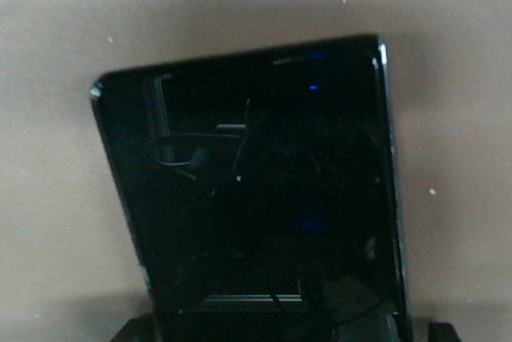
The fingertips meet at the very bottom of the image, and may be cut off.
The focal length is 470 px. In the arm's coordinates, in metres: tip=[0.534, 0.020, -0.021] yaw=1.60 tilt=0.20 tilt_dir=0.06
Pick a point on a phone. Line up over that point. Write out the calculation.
Phone: pixel (252, 160)
Where the gripper would land: (295, 332)
Offset right in the picture ≈ -0.007 m
Offset up in the picture ≈ 0.073 m
Picture right, in the arm's axes = (cos(yaw), sin(yaw)) = (cos(1.60), sin(1.60)) = (-0.029, 1.000)
Picture up, in the arm's axes = (-sin(yaw), cos(yaw)) = (-1.000, -0.029)
Move = offset right × picture right + offset up × picture up = -0.007 × (-0.029, 1.000) + 0.073 × (-1.000, -0.029) = (-0.073, -0.009) m
Target = tip + move = (0.534, 0.020) + (-0.073, -0.009) = (0.461, 0.011) m
Distance to move = √((-0.073)² + (-0.009)²) = 0.074 m
Lined up to begin with (within 0.02 m)? 0.074 ≥ 0.02, so no
